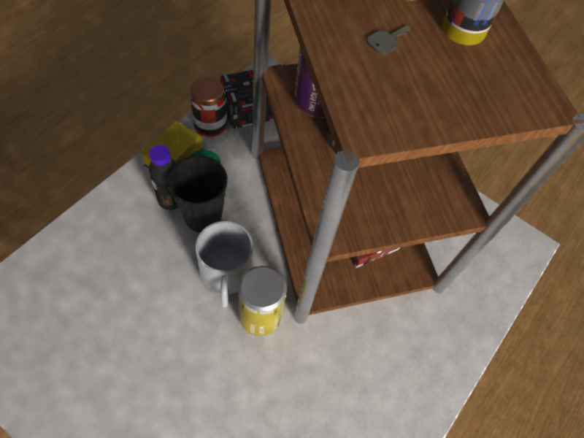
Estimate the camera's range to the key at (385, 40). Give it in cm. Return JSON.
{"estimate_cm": 51.1}

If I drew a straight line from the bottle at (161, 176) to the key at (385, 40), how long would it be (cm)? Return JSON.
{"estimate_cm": 42.2}

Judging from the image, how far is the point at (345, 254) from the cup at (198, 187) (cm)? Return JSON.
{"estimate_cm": 33.5}

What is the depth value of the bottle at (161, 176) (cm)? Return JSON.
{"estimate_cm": 78.9}

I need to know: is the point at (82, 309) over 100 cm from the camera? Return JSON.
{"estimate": false}

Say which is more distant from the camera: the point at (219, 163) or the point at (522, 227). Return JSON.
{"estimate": "point at (522, 227)"}

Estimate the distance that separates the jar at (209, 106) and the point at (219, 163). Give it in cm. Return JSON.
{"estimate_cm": 14.8}

